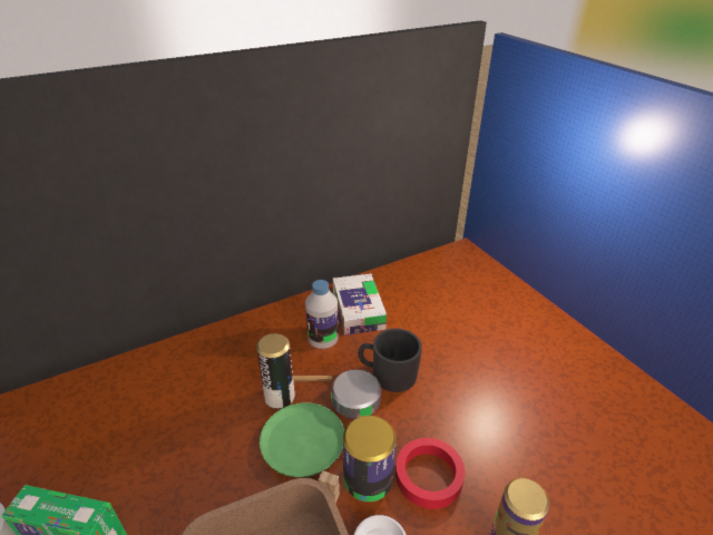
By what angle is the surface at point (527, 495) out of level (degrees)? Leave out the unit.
0
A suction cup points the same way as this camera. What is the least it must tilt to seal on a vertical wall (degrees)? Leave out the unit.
37
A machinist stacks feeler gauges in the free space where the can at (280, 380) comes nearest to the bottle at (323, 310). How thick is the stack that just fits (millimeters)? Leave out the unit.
108
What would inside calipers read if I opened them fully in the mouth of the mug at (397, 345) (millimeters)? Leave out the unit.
75
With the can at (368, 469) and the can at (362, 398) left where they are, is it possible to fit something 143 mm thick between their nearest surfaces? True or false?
False.
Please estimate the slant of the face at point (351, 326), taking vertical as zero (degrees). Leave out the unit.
1
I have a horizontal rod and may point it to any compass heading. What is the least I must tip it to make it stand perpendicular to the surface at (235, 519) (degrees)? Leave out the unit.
0
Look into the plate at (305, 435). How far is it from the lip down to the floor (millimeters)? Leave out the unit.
11
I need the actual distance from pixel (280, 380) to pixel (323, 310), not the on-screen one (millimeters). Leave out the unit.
162
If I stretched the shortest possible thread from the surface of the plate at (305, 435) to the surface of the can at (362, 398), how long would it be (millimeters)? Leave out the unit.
10
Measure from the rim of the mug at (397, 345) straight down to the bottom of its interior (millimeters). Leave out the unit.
69
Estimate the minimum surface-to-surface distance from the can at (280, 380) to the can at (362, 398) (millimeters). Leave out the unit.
65
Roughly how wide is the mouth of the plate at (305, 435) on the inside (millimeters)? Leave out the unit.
133
